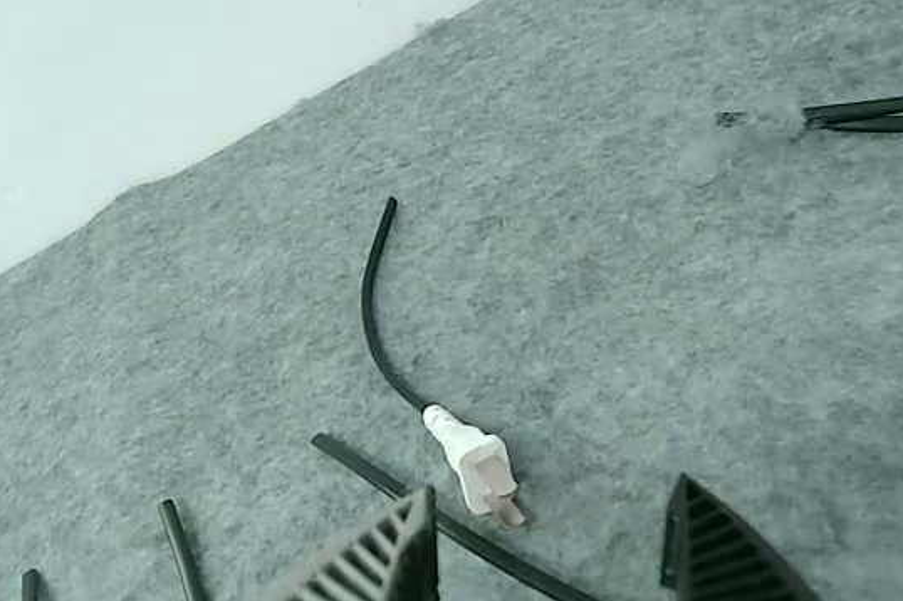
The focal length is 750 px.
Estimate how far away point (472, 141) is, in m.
0.328
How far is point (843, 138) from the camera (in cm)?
25.0
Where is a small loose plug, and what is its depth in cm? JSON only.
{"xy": [482, 477], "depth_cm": 20.4}
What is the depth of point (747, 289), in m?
0.228
